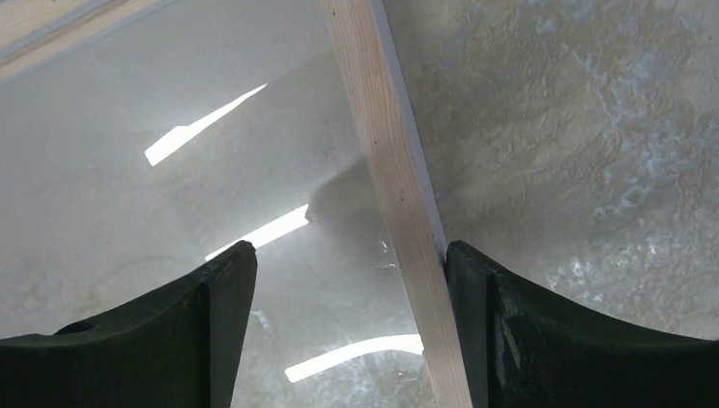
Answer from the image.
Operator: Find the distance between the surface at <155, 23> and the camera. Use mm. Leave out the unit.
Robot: 176
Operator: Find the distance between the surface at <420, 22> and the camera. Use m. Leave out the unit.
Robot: 0.147
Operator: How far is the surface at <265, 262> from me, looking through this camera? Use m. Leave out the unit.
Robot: 0.190
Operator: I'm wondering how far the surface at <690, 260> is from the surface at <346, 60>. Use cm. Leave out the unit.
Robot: 13.5
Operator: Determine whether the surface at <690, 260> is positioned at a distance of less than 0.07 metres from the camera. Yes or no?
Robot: no
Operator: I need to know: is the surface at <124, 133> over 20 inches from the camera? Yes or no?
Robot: no
